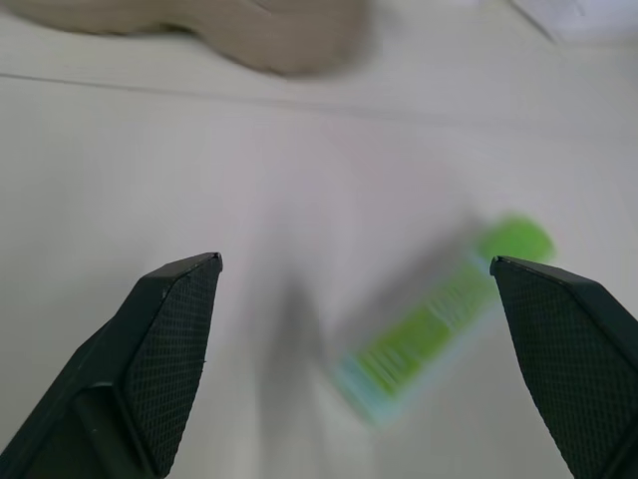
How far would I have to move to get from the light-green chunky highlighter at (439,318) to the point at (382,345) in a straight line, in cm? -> 2.5 cm
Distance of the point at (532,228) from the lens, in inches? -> 6.4 in
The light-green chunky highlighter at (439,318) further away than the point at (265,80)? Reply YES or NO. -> NO
